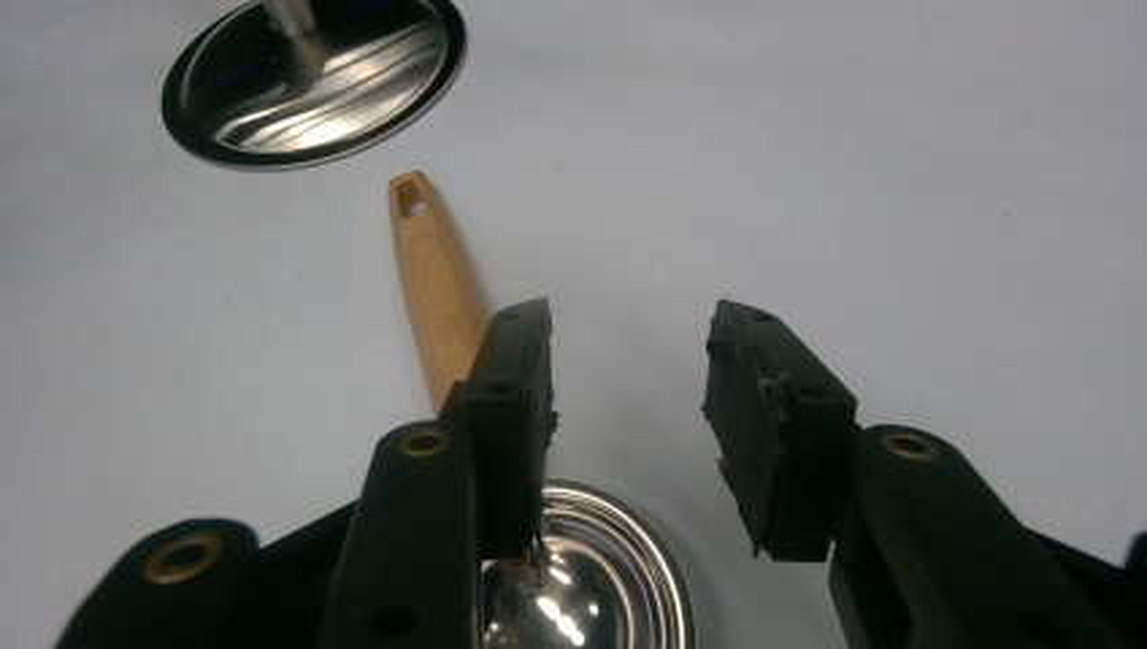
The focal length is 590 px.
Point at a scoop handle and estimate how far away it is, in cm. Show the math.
Position in the image: (434, 277)
Opposite edges: (403, 296), (476, 278)
Size in the image = sqrt((476 - 403)^2 + (296 - 278)^2) = 75 px
True size: about 2.5 cm
Distance from the camera = focal length * true size / size in the image = 590 * 2.5 / 75 = 19.7 cm
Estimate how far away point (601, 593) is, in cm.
14.4
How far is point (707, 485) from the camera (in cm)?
16.8
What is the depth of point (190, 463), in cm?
18.3
